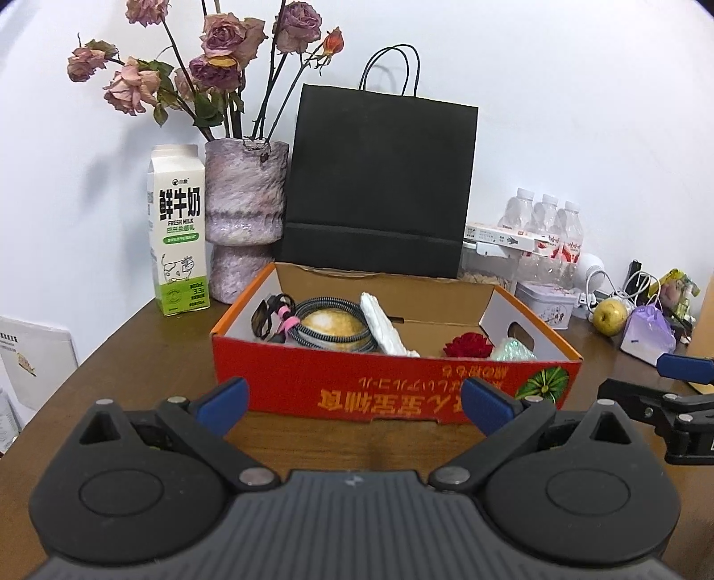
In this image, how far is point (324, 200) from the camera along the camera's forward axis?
43.7cm

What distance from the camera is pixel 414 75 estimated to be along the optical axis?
0.475 meters

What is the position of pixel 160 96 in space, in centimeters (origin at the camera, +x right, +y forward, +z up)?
(-24.9, 31.5, 25.8)

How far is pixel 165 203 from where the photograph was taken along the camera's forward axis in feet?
1.191

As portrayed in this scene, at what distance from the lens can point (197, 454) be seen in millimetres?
66

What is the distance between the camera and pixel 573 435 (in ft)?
0.220

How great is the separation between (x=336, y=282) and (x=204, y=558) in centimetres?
42.8

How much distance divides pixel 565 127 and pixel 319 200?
0.525 m

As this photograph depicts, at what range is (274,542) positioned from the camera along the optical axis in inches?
1.61

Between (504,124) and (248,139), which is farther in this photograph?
(504,124)

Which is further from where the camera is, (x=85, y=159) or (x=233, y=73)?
(x=85, y=159)

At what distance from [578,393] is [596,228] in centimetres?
46.7

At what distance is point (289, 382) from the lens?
25.0 cm

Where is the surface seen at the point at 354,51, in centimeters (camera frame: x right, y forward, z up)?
(-0.1, 45.2, 41.9)

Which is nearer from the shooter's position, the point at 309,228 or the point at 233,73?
the point at 233,73

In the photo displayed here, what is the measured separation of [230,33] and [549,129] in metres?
0.580

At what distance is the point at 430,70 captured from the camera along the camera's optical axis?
471 millimetres

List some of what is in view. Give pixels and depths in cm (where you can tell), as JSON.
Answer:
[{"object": "red-and-orange cardboard box", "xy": [393, 393], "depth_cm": 25.5}, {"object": "coiled braided cable", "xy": [332, 340]}]
